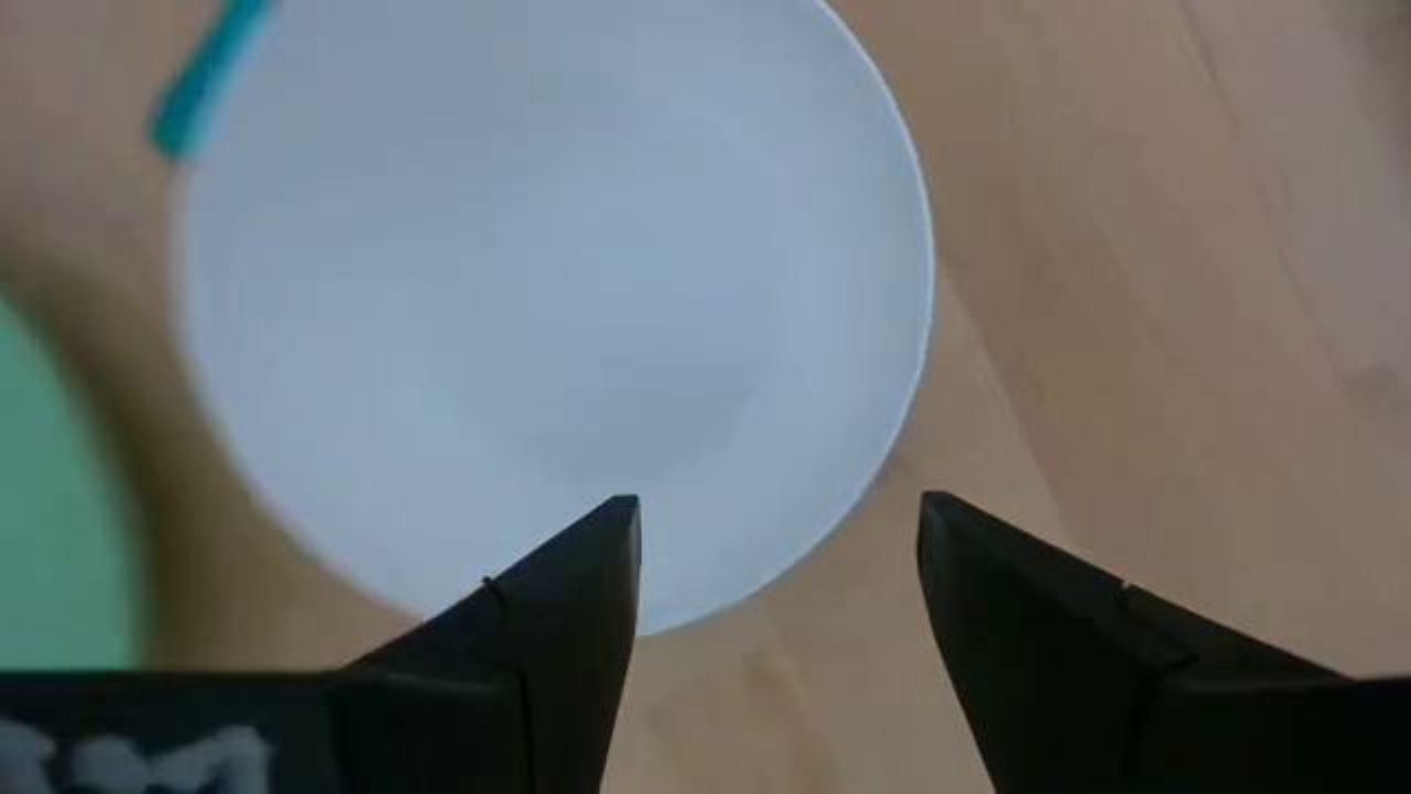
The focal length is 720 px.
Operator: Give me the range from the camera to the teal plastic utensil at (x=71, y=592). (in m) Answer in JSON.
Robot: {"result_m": 0.178}
